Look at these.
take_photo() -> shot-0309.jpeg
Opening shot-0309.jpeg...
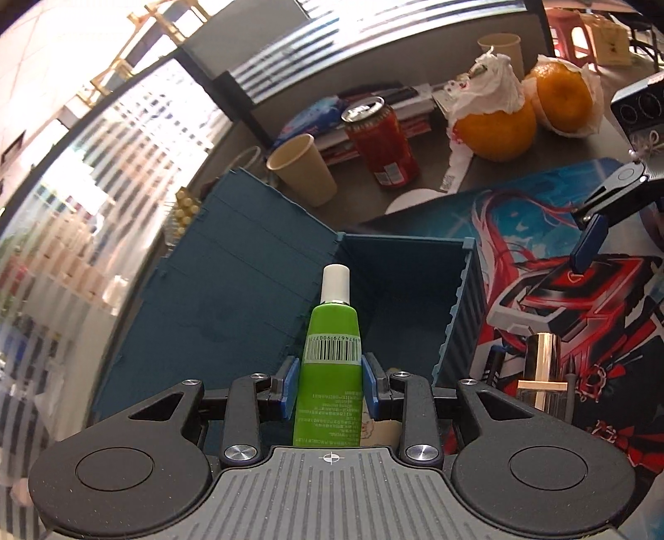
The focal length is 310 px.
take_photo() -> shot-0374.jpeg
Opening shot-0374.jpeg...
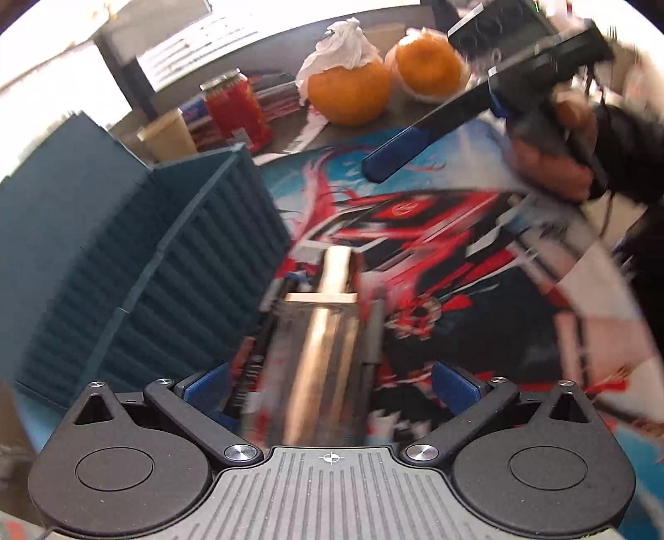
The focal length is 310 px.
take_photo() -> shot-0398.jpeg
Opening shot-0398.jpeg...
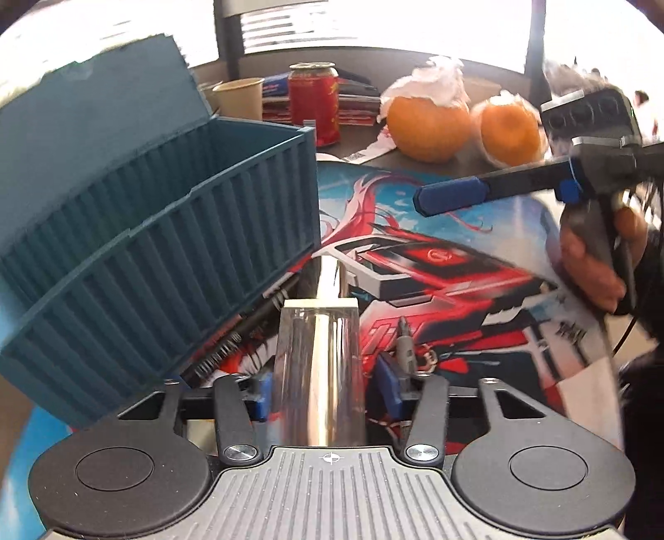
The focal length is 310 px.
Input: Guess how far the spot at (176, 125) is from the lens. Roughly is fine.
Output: 19 centimeters
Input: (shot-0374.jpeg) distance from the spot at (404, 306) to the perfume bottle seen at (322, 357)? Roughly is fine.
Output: 6 centimeters
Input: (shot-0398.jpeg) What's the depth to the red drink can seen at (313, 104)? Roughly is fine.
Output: 33 centimeters
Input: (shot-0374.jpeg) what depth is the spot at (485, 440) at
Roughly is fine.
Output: 6 centimeters
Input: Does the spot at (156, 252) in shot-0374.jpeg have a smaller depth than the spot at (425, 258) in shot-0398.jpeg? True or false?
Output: true
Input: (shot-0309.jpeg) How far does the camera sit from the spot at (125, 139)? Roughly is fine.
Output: 37 centimeters
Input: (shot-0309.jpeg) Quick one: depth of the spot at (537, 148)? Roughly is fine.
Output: 30 centimeters
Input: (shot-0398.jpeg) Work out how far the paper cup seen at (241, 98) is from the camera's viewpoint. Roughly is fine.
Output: 36 centimeters
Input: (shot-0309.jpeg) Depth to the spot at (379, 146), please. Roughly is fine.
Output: 33 centimeters
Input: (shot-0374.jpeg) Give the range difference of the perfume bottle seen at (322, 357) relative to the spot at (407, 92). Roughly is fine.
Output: -17 centimeters
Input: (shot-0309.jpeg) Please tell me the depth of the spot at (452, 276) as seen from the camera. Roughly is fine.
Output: 22 centimeters
